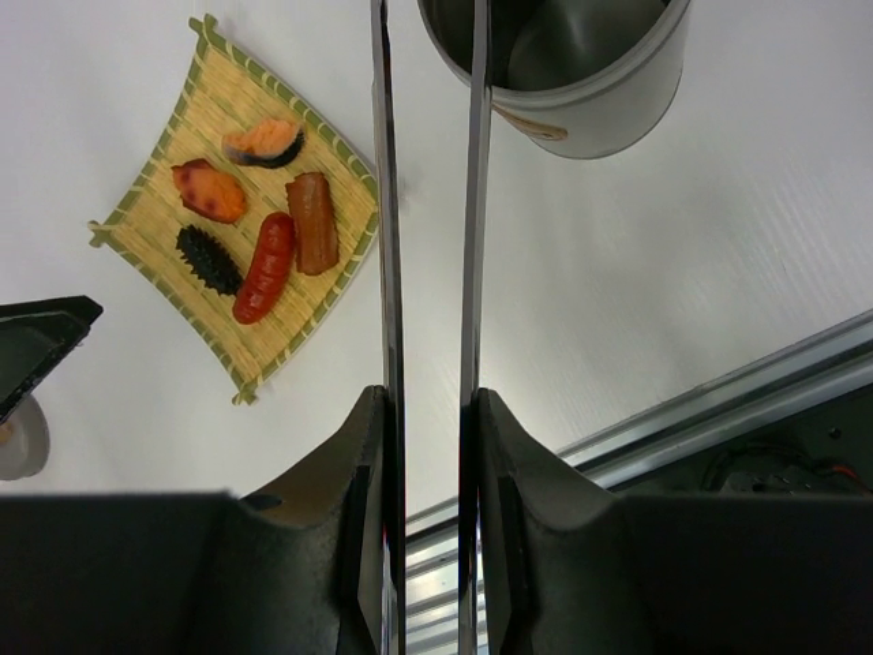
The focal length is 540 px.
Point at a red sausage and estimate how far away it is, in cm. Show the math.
Position in the image: (259, 294)
Edges: (249, 323), (287, 215)
Apparent size = sqrt((287 - 249)**2 + (323 - 215)**2) = 114 px
True size ~ 9.1 cm
Depth = focal length * true size / apparent size = 540 * 9.1 / 114 = 43.1 cm
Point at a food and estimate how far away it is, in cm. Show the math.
Position in the image: (213, 194)
Edges: (195, 211), (219, 171)
Apparent size = sqrt((219 - 195)**2 + (211 - 171)**2) = 47 px
True size ~ 3.8 cm
Depth = focal length * true size / apparent size = 540 * 3.8 / 47 = 43.7 cm
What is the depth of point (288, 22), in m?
0.397
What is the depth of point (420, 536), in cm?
42.5
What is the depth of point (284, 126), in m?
0.394
